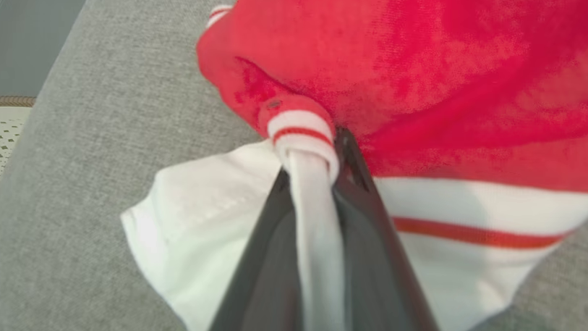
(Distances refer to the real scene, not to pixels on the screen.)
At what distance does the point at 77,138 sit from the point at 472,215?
0.14 metres

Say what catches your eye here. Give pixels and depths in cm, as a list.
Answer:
- grey worktop (68, 195): 13.0 cm
- garment (466, 16): 8.3 cm

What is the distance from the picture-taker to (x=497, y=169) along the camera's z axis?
84mm

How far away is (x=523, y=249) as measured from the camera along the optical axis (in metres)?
0.08

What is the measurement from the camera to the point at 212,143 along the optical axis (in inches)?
4.49

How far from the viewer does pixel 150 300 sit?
0.363ft

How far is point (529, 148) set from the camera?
82 mm

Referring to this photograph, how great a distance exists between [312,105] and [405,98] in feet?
0.08

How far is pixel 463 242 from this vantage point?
86 mm

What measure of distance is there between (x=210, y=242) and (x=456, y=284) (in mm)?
63

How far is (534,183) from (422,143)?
0.03 meters

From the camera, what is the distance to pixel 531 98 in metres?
0.08

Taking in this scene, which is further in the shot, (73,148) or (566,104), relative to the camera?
(73,148)

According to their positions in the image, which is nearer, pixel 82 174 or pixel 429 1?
pixel 429 1

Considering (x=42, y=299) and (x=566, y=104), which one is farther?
(x=42, y=299)

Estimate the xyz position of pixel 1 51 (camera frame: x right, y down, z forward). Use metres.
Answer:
(-0.503, -0.194, 0.599)

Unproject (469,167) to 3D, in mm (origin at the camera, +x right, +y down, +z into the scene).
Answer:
(44, 1, 86)

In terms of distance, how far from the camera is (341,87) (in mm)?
89
